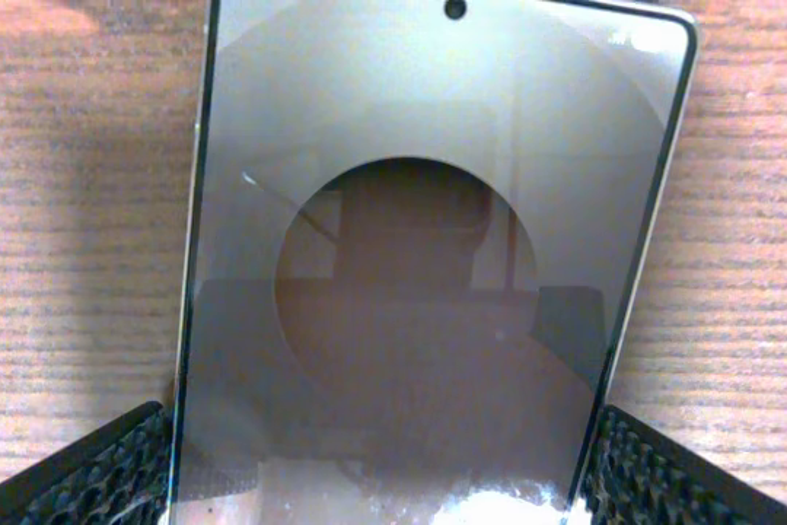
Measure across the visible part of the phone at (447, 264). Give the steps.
Real span ≈ 8.4 cm
Endpoints: (189, 247), (637, 278)
Span in the image = √((637 − 189)² + (278 − 247)²) = 449 px
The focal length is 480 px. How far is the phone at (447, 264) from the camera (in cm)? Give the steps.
Depth = focal length × real span / span in the image = 480 × 8.4 / 449 = 9.0 cm
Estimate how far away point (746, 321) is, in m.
0.093
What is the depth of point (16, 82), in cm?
8.4
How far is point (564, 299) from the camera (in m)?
0.088
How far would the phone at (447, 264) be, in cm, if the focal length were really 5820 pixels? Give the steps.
Depth = focal length × real span / span in the image = 5820 × 8.4 / 449 = 108.9 cm
